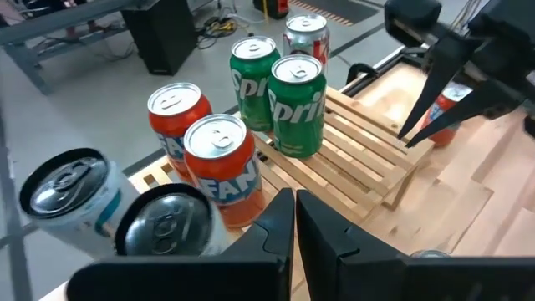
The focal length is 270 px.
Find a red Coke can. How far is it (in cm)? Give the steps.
Location: (305, 35)
Opposite edges: (283, 40), (329, 44)
Size in the image = √((329 − 283)² + (44 − 40)²) = 46 px
Actual size ≈ 6.2 cm
Distance = focal length × actual size ÷ size in the image = 270 × 6.2 ÷ 46 = 36.4 cm
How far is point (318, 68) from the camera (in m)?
0.288
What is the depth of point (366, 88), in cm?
71.9
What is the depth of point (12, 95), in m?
2.408
